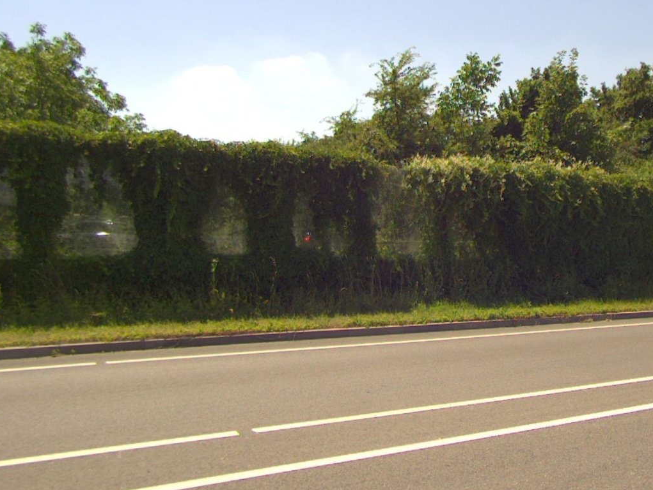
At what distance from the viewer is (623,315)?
11.9 metres

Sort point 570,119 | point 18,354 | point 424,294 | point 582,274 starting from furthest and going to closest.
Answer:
point 570,119 → point 582,274 → point 424,294 → point 18,354

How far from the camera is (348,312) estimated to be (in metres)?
10.9

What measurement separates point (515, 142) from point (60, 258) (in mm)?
14819

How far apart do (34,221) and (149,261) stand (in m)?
1.90

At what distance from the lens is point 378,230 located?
13989mm

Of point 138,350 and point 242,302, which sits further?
point 242,302

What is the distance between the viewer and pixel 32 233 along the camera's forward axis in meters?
11.4

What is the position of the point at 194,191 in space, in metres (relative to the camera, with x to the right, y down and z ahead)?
(-2.43, -0.97, 12.37)

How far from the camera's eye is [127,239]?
12217 mm

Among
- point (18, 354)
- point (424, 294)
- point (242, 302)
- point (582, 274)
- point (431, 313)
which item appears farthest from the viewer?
point (582, 274)

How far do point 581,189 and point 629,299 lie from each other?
351 cm

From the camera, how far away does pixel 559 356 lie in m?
7.85

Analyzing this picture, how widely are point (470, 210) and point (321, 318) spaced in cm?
587

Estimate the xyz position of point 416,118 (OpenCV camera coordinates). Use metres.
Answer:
(3.30, -4.44, 22.71)

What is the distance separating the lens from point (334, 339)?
30.3 ft

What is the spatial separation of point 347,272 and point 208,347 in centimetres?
498

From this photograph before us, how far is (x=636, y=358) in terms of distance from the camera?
299 inches

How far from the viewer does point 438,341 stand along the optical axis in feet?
29.8

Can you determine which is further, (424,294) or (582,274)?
(582,274)

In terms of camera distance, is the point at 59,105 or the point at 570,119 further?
the point at 59,105

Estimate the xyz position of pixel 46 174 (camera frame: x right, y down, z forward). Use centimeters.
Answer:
(-464, -113, 1137)

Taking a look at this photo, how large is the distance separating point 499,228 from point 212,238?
6712mm
